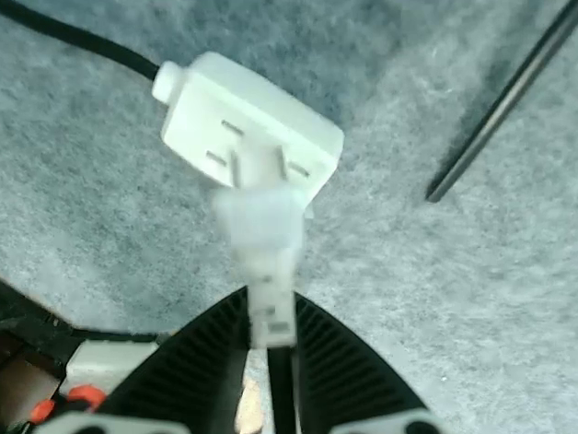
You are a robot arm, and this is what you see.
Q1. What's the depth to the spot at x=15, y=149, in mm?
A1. 163 mm.

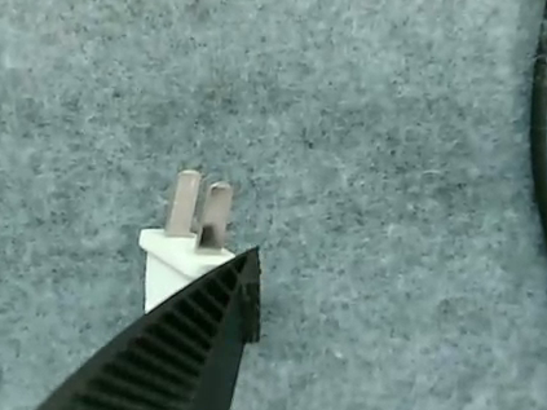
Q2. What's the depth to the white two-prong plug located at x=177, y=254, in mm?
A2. 123 mm.

